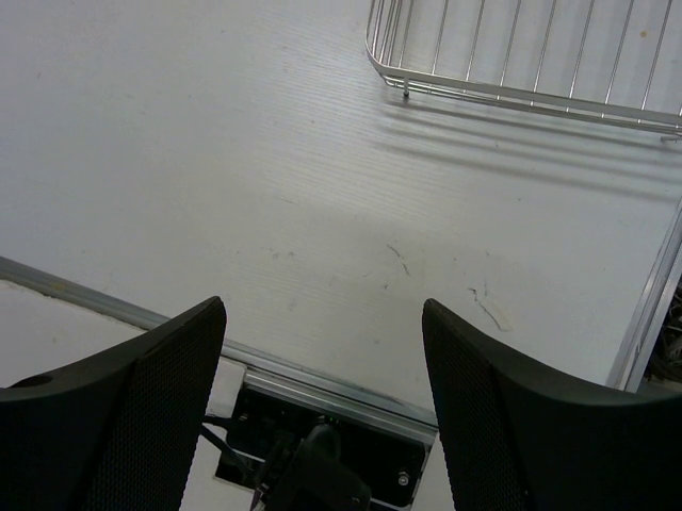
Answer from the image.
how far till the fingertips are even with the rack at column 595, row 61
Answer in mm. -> 295
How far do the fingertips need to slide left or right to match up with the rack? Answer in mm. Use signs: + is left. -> -233
